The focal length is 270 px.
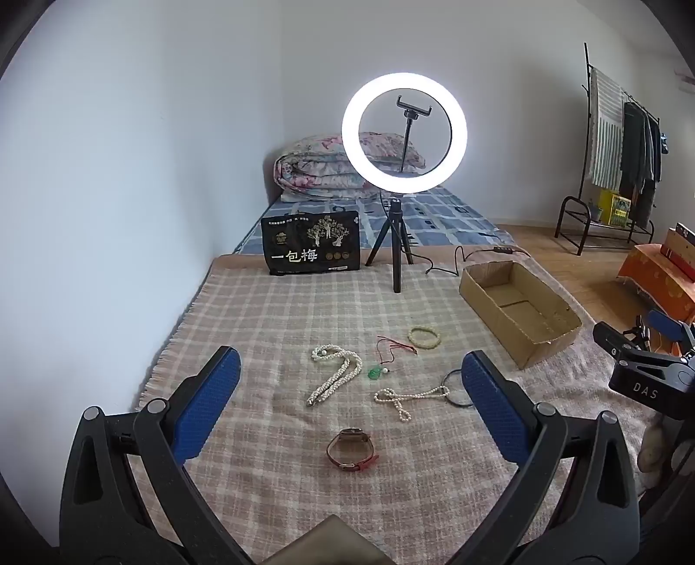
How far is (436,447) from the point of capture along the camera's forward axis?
0.281 m

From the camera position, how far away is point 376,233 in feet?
3.013

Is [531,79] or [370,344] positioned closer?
[370,344]

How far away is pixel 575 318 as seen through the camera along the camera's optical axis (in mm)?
380

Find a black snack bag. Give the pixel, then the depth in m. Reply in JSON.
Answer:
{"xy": [311, 244], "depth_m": 0.632}

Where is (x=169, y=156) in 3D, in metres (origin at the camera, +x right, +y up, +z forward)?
(-0.383, 0.252, 0.437)

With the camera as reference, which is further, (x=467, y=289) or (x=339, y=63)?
(x=339, y=63)

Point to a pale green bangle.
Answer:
(425,337)

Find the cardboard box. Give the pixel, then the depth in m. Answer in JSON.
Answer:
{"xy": [517, 304], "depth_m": 0.512}

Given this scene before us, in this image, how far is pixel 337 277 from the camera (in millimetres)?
643

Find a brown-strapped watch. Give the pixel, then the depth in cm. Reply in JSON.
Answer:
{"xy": [351, 449], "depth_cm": 28.9}

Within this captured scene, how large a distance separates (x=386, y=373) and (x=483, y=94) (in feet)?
6.234

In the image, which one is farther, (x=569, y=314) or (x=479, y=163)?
(x=479, y=163)

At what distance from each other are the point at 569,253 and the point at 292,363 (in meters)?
1.995

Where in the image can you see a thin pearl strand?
[402,398]

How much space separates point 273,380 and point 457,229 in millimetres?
832

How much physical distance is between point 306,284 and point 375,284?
0.159 meters

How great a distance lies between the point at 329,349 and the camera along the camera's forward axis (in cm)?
44.4

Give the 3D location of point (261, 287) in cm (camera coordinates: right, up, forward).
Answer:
(-20.2, -3.2, 60.3)

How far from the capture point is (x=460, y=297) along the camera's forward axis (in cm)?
55.8

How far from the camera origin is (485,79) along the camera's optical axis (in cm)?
129.6

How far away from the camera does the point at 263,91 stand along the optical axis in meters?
1.021

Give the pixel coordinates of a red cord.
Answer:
[377,372]
